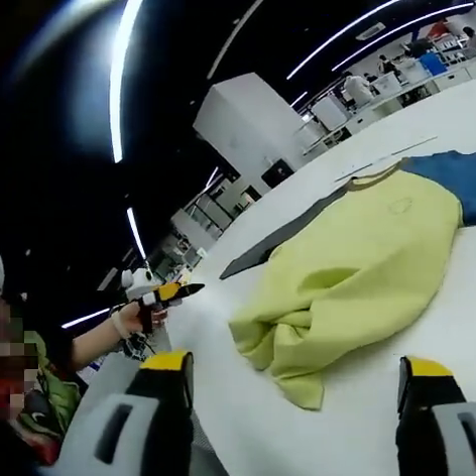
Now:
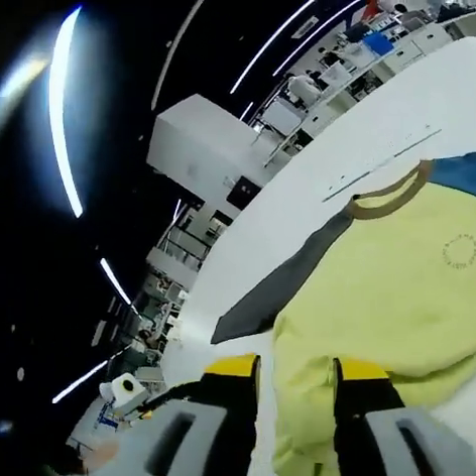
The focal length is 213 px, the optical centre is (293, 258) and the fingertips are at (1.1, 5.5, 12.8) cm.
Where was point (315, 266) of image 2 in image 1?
[312, 219]
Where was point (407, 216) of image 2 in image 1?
[378, 188]
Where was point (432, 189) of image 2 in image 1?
[400, 174]
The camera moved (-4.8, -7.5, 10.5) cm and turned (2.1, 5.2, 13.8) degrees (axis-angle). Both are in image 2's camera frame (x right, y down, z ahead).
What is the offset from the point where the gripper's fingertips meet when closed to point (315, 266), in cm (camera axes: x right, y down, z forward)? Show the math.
In image 1: (312, 219)
Lens distortion: small
With the camera's turn undone = (312, 219) rotated by (-2.1, -5.2, -13.8) degrees = (284, 226)
Parallax in y = 226 - 266 = -40 px
Pixels from centre = 226 - 258 = -32 px
Depth = (focal length * move down - pixels from centre * move ahead) / parallax = (213 * (-7.5) - (-32) * 10.5) / (-40) = (-1597.5 - (-336)) / (-40) = -1261.5 / (-40) = 31.5 cm
Right of the camera = (x - centre x) * depth / focal length = (315 - 293) * 31.5 / 213 = 3.3 cm
Down from the camera = (y - centre y) * depth / focal length = (266 - 258) * 31.5 / 213 = 1.2 cm
Offset = (right, down, depth) - fingertips = (3.3, 1.2, 31.5) - (1.1, 5.5, 12.8) = (2.2, -4.3, 18.7) cm
Between the fingers? no
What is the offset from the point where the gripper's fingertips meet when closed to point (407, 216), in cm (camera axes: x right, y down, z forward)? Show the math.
In image 1: (378, 188)
Lens distortion: too large to triangulate
Depth by eye ~ 20.4 cm
Right of the camera ~ 12.4 cm
Down from the camera ~ -4.5 cm
Offset = (right, down, depth) - fingertips = (12.4, -4.5, 20.4) - (1.1, 5.5, 12.8) = (11.3, -10.0, 7.6) cm
Between the fingers? no
